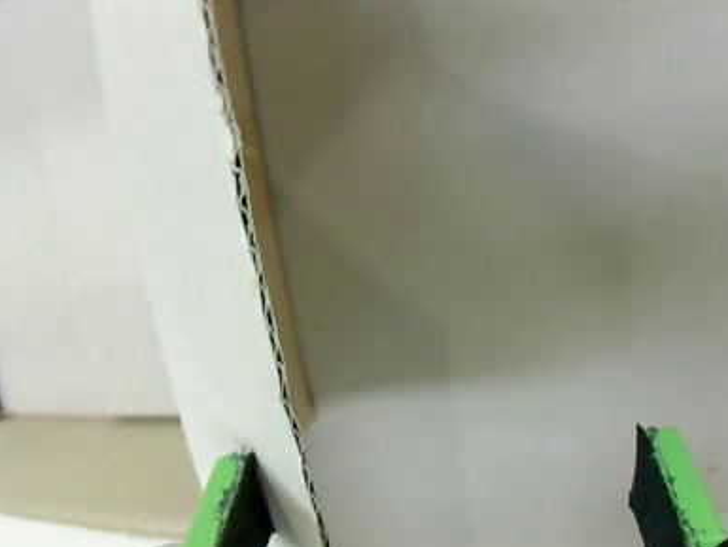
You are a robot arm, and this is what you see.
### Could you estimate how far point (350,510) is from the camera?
The camera is separated from point (350,510) by 34.1 centimetres.

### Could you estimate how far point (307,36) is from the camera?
The camera is separated from point (307,36) by 28.7 centimetres.

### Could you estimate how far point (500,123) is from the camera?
The camera is separated from point (500,123) by 27.1 centimetres.

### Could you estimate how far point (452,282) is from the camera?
The camera is separated from point (452,282) by 29.4 centimetres.

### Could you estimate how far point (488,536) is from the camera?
The camera is separated from point (488,536) by 32.0 centimetres.

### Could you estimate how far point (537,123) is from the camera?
The camera is separated from point (537,123) by 26.7 centimetres.

